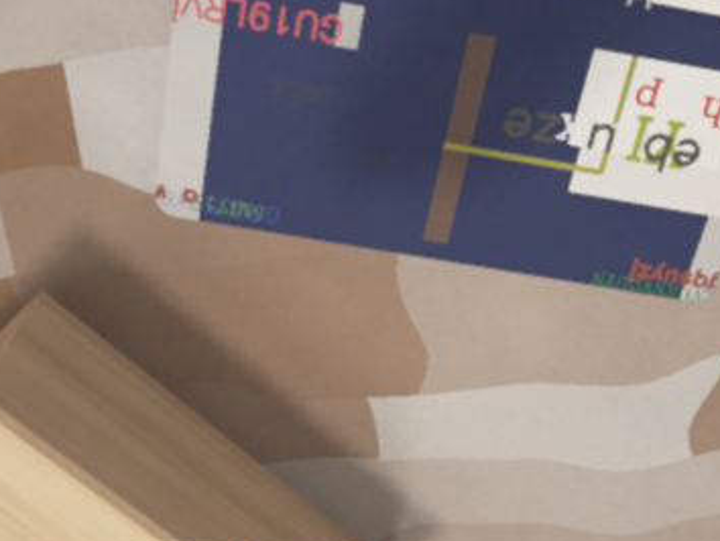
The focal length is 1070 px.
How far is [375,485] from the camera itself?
18.2 centimetres

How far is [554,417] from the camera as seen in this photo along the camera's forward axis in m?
0.18

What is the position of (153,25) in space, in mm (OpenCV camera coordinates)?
(-28, -34, 149)

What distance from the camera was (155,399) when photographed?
0.552 ft

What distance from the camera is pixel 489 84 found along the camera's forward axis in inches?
5.96

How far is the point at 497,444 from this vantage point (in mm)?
179

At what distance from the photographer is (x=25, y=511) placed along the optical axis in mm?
145

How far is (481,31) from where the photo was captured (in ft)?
0.49

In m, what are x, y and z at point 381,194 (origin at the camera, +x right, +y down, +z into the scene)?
(0.003, -0.011, 0.159)

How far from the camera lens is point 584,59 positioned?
150 millimetres
